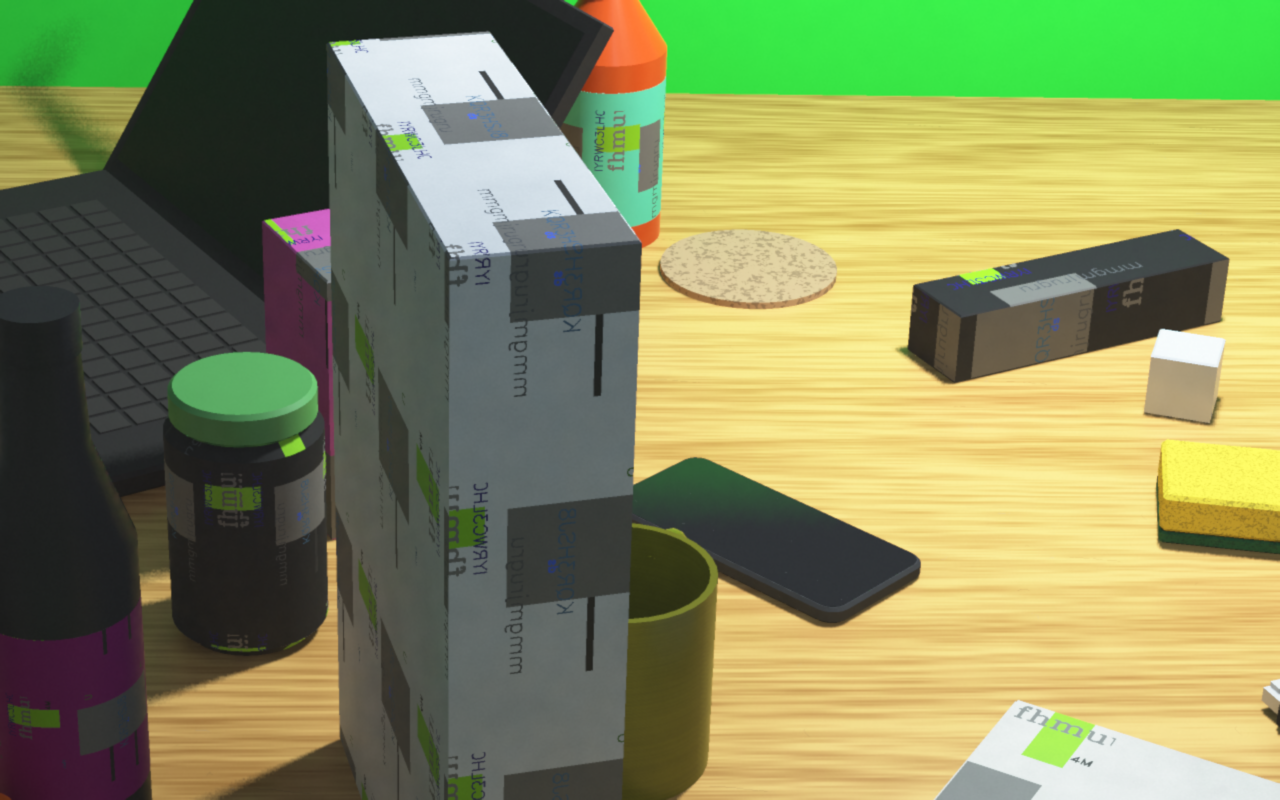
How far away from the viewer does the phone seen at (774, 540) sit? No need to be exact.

Around 1.3 m.

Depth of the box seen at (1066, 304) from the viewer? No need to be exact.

Maybe 1.5 m.

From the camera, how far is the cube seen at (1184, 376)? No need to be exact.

Somewhere near 1.4 m.

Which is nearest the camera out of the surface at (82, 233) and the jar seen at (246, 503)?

The jar seen at (246, 503) is closer to the camera.

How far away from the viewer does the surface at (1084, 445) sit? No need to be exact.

1.4 m from the camera.

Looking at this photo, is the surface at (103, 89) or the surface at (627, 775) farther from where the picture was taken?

Farther: the surface at (103, 89)

